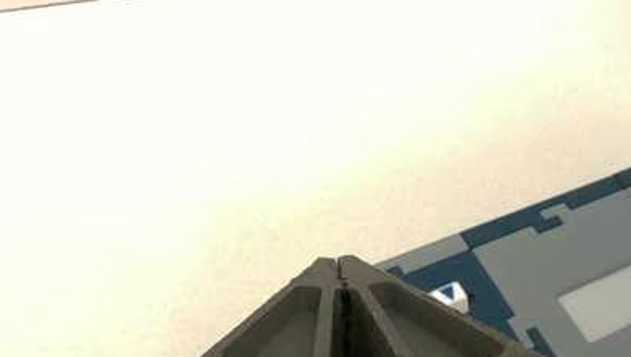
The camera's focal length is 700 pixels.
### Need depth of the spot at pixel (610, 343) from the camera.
12.6in

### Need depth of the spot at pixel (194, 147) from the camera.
18.4in

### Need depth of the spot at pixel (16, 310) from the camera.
15.2in

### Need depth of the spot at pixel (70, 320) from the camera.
15.2in

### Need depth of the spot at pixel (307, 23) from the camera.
21.8in

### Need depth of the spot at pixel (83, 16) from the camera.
20.9in

